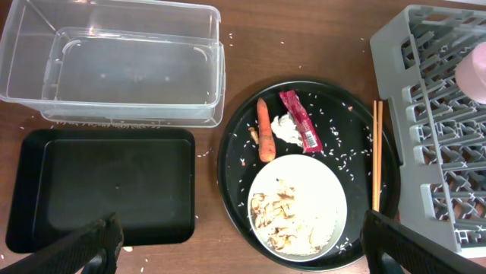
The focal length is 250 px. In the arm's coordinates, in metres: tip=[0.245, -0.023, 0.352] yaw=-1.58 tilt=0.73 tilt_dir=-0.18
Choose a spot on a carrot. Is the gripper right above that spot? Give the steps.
Carrot: pixel (267, 143)
Going straight down, the gripper lands at: (212, 207)
Offset right in the image ~ 0.096 m
Offset up in the image ~ 0.115 m
Image right, in the arm's axes = (cos(yaw), sin(yaw)) = (cos(-1.58), sin(-1.58)) = (-0.009, -1.000)
Image up, in the arm's axes = (-sin(yaw), cos(yaw)) = (1.000, -0.009)
Move = offset right * image right + offset up * image up = 0.096 * (-0.009, -1.000) + 0.115 * (1.000, -0.009) = (0.114, -0.097) m
New position = tip + move = (0.245, -0.023) + (0.114, -0.097) = (0.359, -0.120) m
Distance to move = sqrt(0.114**2 + (-0.097)**2) = 0.150 m
Lined up (within 0.02 m)? 0.150 >= 0.02, so no
